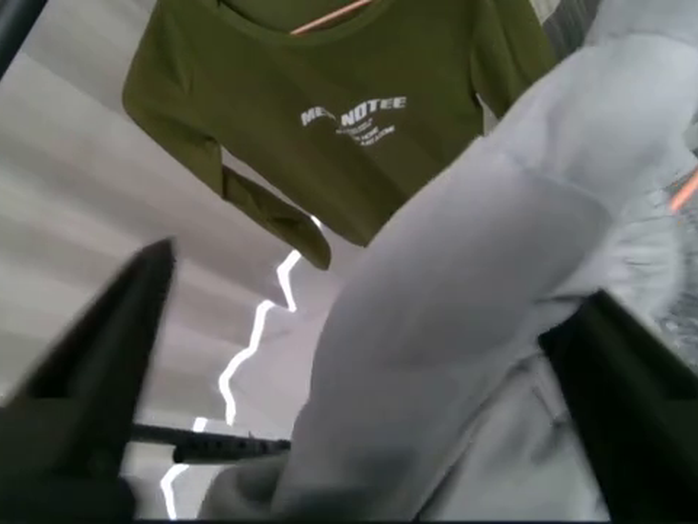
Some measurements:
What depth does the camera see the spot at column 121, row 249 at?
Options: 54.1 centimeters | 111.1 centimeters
111.1 centimeters
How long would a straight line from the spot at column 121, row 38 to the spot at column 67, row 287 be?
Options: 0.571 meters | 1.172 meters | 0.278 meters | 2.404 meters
0.571 meters
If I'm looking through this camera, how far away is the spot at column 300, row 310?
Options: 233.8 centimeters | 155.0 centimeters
155.0 centimeters
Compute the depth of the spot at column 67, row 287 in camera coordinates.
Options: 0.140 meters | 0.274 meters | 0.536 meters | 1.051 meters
1.051 meters
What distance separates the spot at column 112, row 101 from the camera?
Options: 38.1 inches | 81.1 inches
38.1 inches
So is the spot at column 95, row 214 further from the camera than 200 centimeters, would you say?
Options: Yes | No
No
